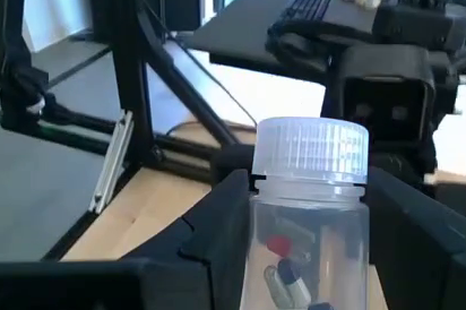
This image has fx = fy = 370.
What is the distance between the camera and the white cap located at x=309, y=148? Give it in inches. 3.7 in.
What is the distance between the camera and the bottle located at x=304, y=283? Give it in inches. 3.6 in.
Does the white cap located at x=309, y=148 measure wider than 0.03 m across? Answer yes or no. No.
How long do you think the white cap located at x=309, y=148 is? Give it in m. 0.030 m.
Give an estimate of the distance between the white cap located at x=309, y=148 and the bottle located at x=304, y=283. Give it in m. 0.034 m.
